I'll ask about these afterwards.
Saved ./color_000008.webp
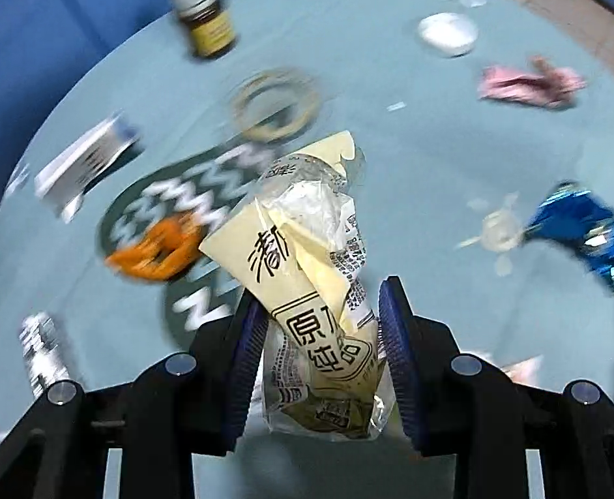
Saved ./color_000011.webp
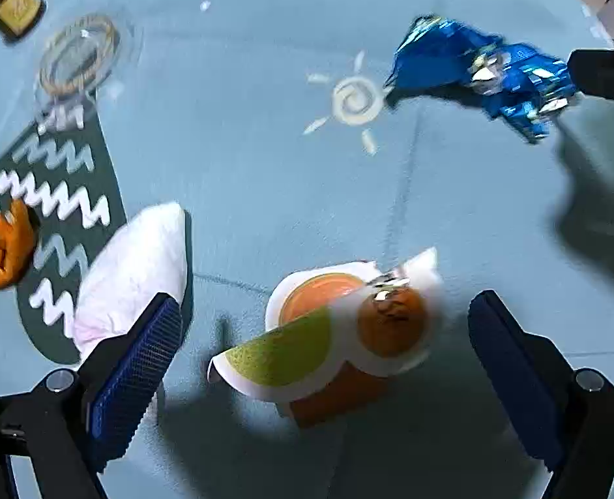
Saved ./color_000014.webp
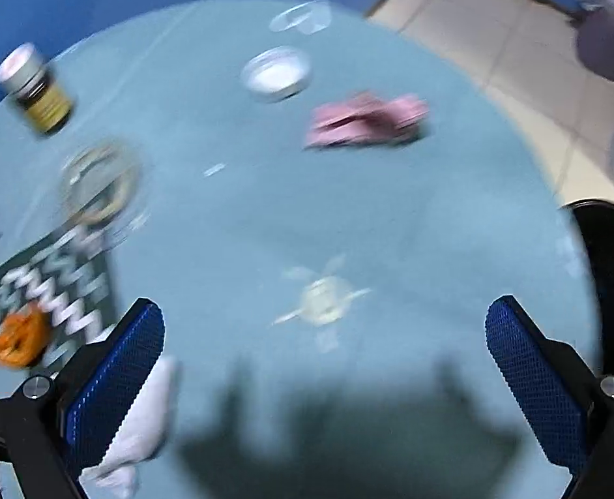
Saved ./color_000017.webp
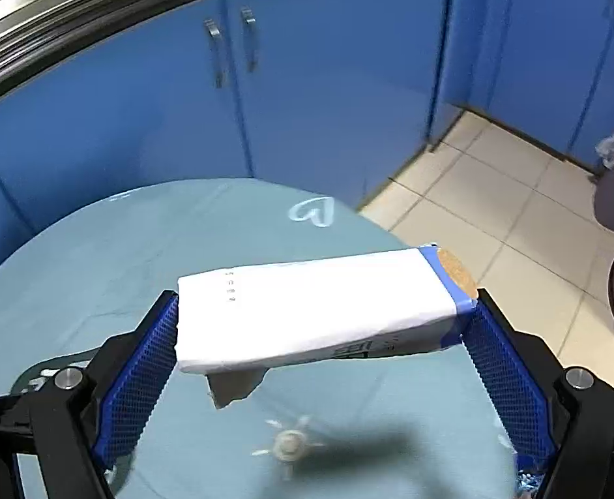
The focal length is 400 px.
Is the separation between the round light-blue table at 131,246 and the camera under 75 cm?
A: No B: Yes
B
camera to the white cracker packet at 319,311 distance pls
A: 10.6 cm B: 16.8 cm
A
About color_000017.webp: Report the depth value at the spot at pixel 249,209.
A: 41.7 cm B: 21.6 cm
A
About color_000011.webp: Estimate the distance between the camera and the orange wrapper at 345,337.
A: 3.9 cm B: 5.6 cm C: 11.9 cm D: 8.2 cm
C
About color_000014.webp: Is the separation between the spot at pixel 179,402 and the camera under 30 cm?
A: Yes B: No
A
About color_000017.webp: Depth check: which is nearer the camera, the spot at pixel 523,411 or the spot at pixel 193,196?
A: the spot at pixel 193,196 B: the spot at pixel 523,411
B
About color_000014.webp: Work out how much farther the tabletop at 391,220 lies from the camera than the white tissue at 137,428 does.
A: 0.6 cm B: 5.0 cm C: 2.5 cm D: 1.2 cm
B
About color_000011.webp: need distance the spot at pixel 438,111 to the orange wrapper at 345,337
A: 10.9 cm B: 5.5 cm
A
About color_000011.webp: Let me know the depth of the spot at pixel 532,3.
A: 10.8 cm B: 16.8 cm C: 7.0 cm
B
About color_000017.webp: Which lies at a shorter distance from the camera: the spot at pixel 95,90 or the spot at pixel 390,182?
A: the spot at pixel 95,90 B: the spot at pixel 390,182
A
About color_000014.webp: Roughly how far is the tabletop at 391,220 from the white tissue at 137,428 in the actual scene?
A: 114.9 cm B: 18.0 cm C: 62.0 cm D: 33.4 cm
B
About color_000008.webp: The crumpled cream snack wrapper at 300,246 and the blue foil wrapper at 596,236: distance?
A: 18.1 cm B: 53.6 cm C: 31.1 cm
A
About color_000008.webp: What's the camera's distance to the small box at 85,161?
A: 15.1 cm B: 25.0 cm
B
